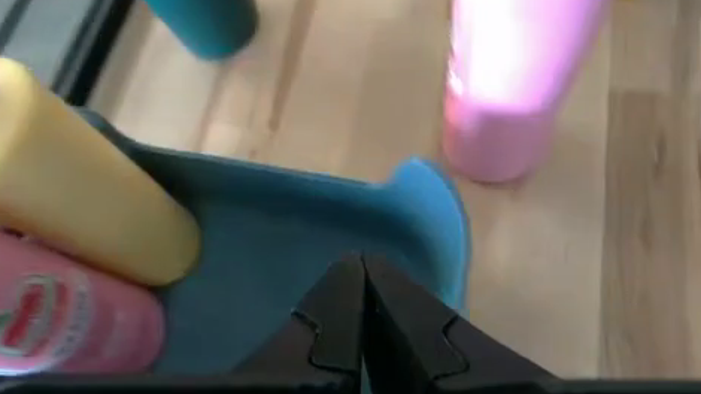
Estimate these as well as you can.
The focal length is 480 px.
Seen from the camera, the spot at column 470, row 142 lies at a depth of 9 inches.
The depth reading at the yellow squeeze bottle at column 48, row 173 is 6 inches.
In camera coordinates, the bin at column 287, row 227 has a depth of 10 inches.
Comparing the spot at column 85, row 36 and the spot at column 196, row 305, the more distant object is the spot at column 85, row 36.
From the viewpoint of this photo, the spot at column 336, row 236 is 10 inches away.
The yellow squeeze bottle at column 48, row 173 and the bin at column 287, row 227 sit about 5 inches from each other.
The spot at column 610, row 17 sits 11 inches from the camera.
